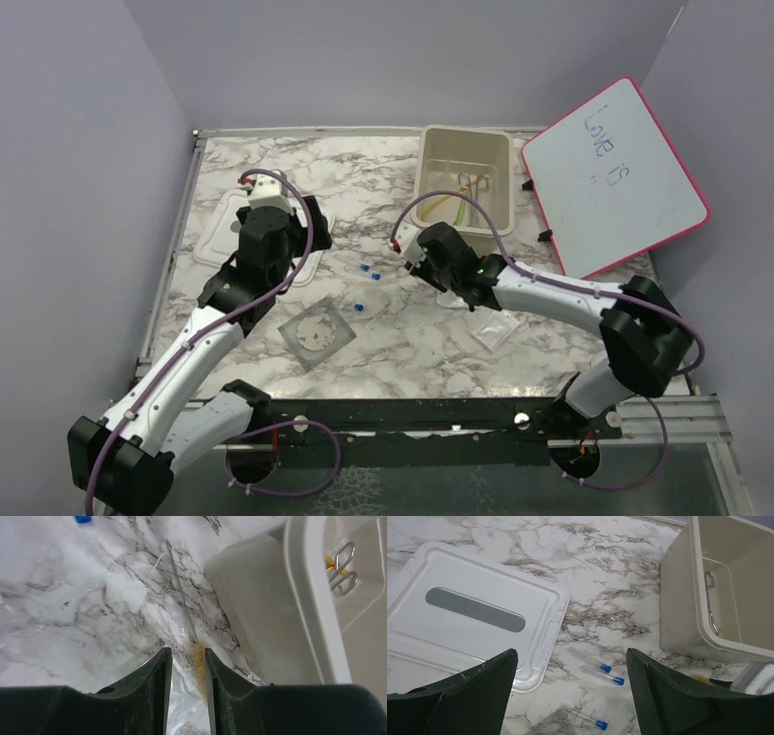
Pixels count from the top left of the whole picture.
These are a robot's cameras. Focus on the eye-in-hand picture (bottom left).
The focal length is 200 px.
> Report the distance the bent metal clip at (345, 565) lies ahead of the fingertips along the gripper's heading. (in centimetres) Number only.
18.6
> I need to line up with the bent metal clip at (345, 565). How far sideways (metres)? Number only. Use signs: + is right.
+0.239
